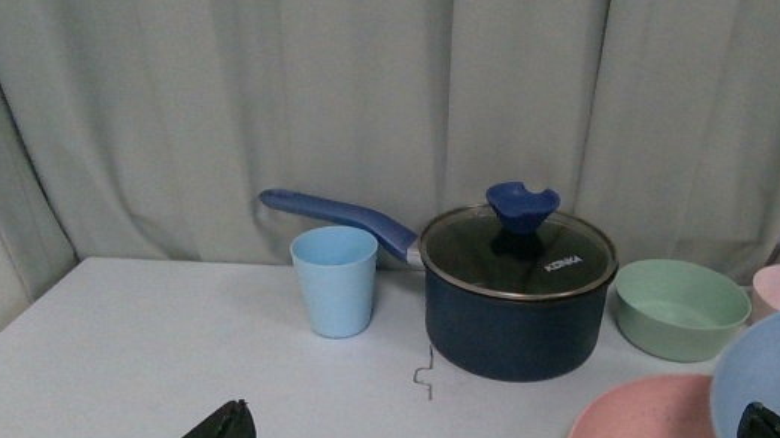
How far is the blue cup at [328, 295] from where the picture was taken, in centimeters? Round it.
Approx. 52 centimeters.
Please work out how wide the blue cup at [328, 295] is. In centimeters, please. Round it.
Approx. 6 centimeters.
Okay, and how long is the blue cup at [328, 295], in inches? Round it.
Approx. 4 inches.
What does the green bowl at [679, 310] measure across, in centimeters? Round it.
Approx. 11 centimeters.
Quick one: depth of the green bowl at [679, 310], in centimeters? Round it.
Approx. 59 centimeters.
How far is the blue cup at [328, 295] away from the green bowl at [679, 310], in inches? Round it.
Approx. 14 inches.
